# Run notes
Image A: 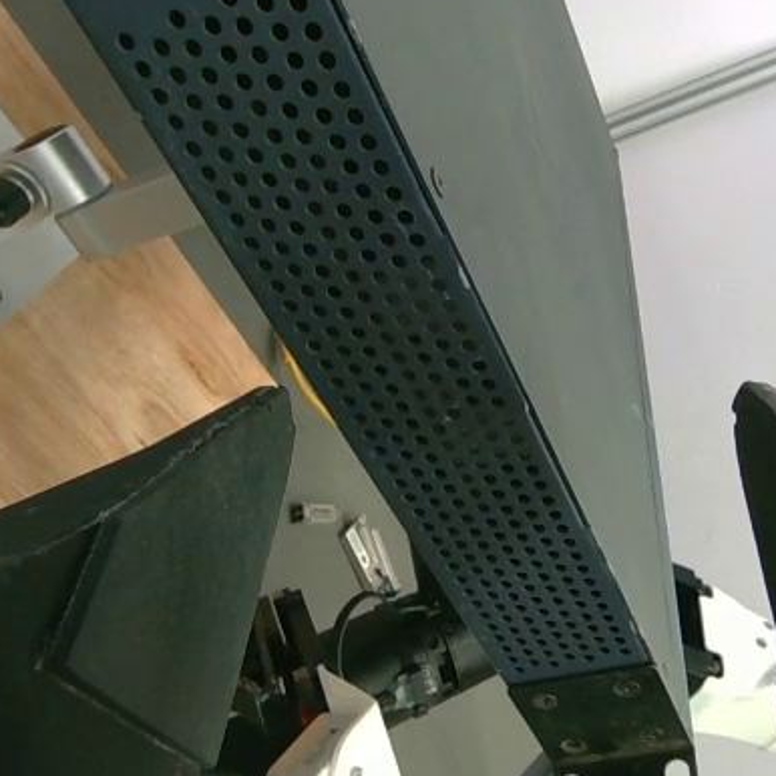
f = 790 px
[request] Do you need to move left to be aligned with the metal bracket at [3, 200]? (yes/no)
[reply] Yes
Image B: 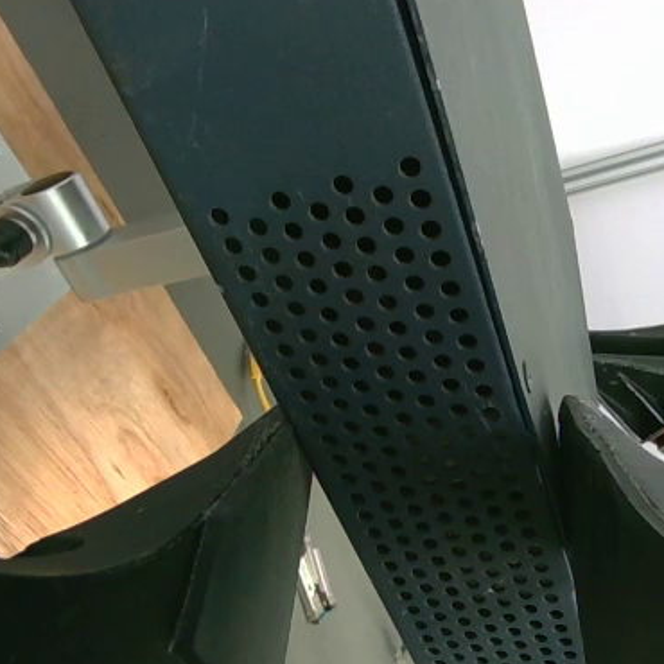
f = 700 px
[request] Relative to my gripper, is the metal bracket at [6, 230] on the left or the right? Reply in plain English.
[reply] Left, judging by the image.
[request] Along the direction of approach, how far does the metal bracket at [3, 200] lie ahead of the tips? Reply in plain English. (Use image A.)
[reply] About 0.193 m along the axis.
